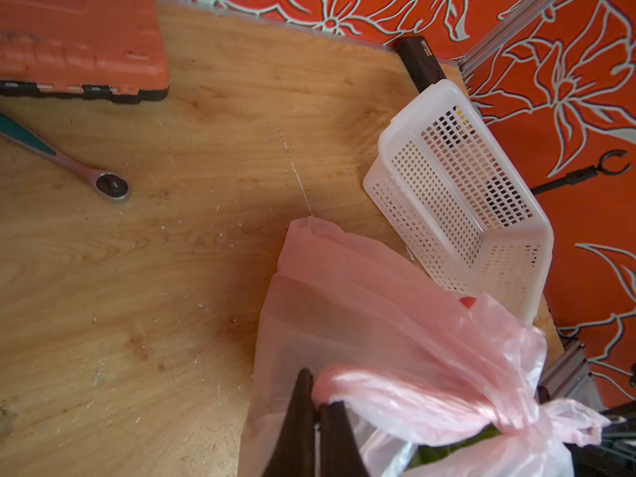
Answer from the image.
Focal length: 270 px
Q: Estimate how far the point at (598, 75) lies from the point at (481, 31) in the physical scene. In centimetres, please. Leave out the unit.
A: 27.0
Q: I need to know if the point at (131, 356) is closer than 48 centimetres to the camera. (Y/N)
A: Y.
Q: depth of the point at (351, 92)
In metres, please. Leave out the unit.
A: 0.498
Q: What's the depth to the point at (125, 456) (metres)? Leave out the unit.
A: 0.250
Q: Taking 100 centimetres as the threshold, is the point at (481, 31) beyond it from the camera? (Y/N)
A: N.
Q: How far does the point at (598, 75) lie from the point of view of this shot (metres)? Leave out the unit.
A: 0.558
